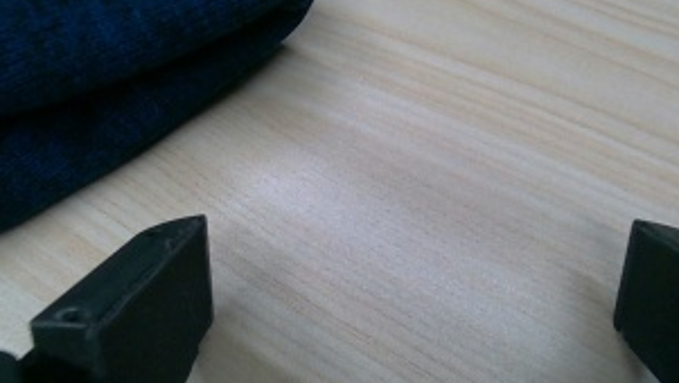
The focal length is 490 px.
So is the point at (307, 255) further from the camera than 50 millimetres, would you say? Yes.
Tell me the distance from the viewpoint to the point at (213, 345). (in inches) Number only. 4.0
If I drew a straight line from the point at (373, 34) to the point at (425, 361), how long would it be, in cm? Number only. 9.2
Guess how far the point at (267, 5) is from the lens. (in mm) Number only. 124
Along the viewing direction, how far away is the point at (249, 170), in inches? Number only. 4.8
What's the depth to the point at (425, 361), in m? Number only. 0.097
